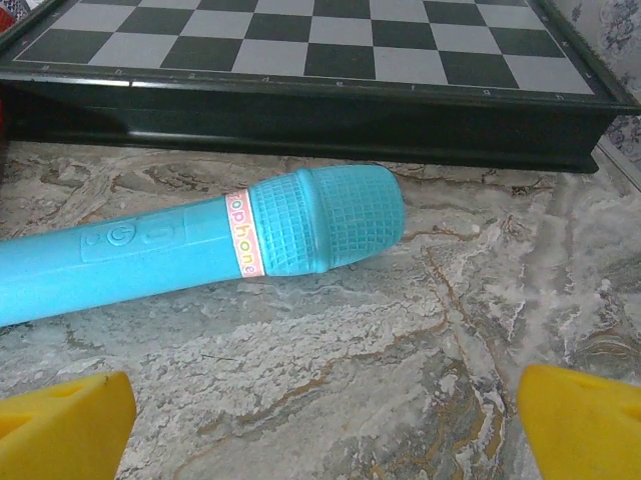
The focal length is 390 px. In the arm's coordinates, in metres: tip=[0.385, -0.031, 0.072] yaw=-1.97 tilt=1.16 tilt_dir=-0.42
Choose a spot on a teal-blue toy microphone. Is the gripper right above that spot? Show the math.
Teal-blue toy microphone: at (201, 241)
Going straight down, the gripper lands at: (320, 448)
Gap right in the picture ≈ -0.045 m
Gap up in the picture ≈ 0.062 m
Picture right, in the arm's axes = (cos(yaw), sin(yaw)) = (cos(-1.97), sin(-1.97)) = (-0.389, -0.921)
Picture up, in the arm's axes = (-sin(yaw), cos(yaw)) = (0.921, -0.389)
Move = gap right × picture right + gap up × picture up = -0.045 × (-0.389, -0.921) + 0.062 × (0.921, -0.389) = (0.075, 0.017) m
Target = tip + move = (0.385, -0.031) + (0.075, 0.017) = (0.460, -0.014) m
Distance to move = √(0.075² + 0.017²) = 0.077 m
Lined up (within 0.02 m)? 0.077 ≥ 0.02, so no
